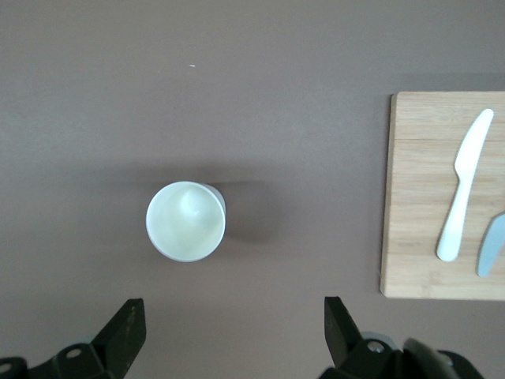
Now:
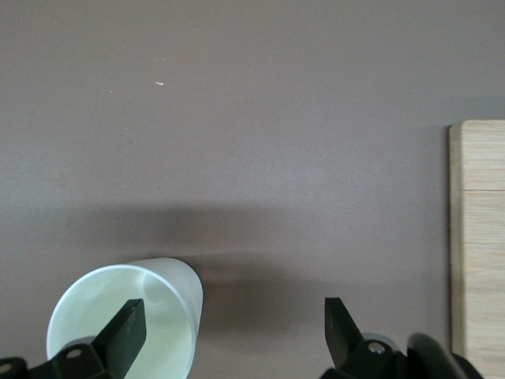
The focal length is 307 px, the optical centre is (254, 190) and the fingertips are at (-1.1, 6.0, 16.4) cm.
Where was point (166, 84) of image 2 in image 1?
[196, 65]
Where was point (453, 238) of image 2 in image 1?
[388, 170]
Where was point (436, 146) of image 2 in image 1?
[382, 109]
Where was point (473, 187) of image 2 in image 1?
[401, 137]
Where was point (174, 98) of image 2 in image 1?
[203, 76]
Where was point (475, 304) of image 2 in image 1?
[396, 212]
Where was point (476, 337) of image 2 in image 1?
[395, 231]
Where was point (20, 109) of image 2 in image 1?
[94, 85]
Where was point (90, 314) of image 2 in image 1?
[162, 216]
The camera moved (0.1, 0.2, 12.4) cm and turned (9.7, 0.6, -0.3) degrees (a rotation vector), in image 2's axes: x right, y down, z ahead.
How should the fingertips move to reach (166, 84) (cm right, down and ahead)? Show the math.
In image 1: (196, 65)
Lens distortion: small
With the camera's turn undone = (196, 65) rotated by (-9.7, -0.6, 0.3) degrees = (196, 122)
Disparity in y = 122 - 84 = 38 px
Pixels from centre = 122 - 190 = -68 px
Depth = (focal length × move down - pixels from centre × move ahead) / disparity = (307 × 0.2 - (-68) × 12.4) / 38 = (61.4 - (-843.2)) / 38 = 904.6 / 38 = 23.8 cm
Right of the camera = (x - centre x) × depth / focal length = (166 - 254) × 23.8 / 307 = -6.8 cm
Down from the camera = (y - centre y) × depth / focal length = (84 - 190) × 23.8 / 307 = -8.2 cm
From the fingertips = (right, down, depth) - fingertips = (-6.8, -8.2, 23.8) - (-1.1, 6.0, 16.4) = (-5.7, -14.2, 7.4) cm
Is that point where the fingertips would close? no
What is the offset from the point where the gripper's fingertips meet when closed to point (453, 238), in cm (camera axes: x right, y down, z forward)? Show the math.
In image 1: (388, 170)
Lens distortion: small
With the camera's turn undone = (388, 170) rotated by (-9.7, -0.6, 0.3) degrees = (385, 223)
Disparity in x = 385 - 453 = -68 px
Pixels from centre = 385 - 254 = 131 px
Depth = (focal length × move right - pixels from centre × move ahead) / disparity = (307 × 0.1 - 131 × 12.4) / (-68) = (30.7 - 1624.4) / (-68) = -1593.7 / (-68) = 23.4 cm
Right of the camera ≈ 15.4 cm
Down from the camera ≈ 3.7 cm
From the fingertips = (right, down, depth) - fingertips = (15.4, 3.7, 23.4) - (-1.1, 6.0, 16.4) = (16.5, -2.3, 7.0) cm
Is that point where the fingertips would close? no
